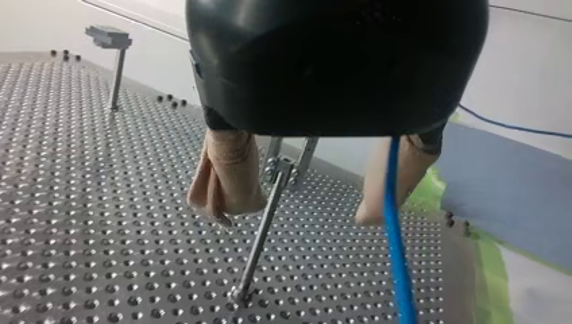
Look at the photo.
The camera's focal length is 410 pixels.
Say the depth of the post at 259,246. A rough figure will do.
It's about 0.32m away.

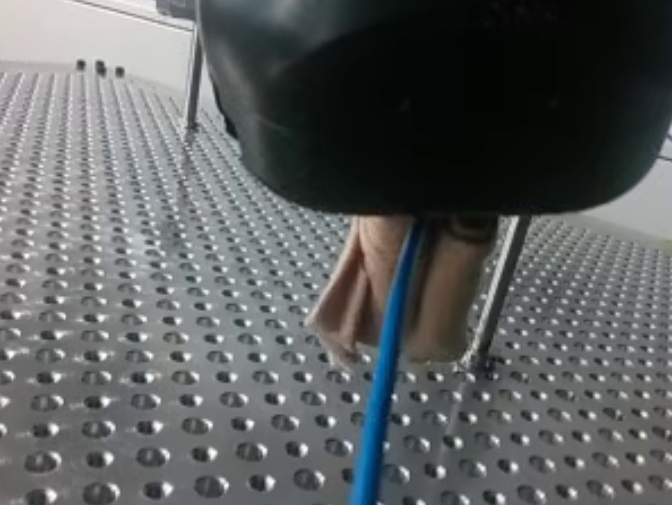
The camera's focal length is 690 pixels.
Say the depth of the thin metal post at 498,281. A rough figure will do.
It's about 0.29m away.

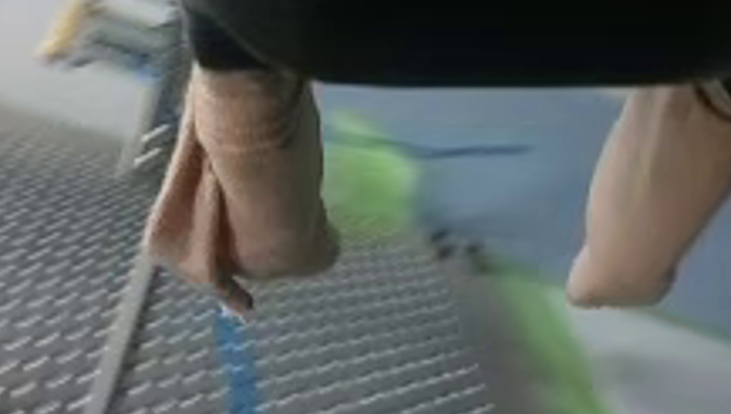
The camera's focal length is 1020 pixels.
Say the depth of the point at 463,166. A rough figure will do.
It's about 0.92m away.

